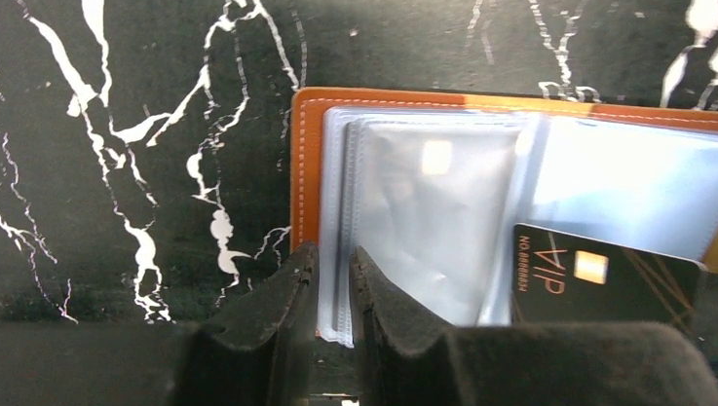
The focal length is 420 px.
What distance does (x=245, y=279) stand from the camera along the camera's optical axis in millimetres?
173

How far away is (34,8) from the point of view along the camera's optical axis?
0.420 feet

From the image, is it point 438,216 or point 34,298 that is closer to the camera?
point 438,216

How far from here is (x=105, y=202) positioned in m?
0.156

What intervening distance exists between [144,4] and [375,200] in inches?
3.88

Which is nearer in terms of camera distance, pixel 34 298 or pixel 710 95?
pixel 710 95

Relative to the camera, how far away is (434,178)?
0.144 m

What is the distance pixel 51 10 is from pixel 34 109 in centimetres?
3.5

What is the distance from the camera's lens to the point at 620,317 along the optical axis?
0.136 m

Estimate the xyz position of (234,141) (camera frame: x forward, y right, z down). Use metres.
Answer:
(0.149, -0.045, -0.022)

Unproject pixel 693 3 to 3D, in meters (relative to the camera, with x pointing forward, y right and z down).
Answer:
(0.138, 0.106, -0.063)

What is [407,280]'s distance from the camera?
0.158 m

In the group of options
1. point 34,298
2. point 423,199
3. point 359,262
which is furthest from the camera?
point 34,298

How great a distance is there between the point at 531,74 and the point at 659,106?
4.8 cm

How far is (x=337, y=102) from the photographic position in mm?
142

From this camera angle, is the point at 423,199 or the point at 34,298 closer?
the point at 423,199

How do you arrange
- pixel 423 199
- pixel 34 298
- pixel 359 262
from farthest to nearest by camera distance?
pixel 34 298
pixel 423 199
pixel 359 262

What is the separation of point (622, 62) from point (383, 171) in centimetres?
8.8

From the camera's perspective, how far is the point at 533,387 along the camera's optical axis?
3.1 cm

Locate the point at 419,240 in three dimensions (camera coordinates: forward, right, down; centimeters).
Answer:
(15.3, 2.2, 1.4)

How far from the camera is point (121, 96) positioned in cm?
14.1

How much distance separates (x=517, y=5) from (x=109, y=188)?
15.7cm

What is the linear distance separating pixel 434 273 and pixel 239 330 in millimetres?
97
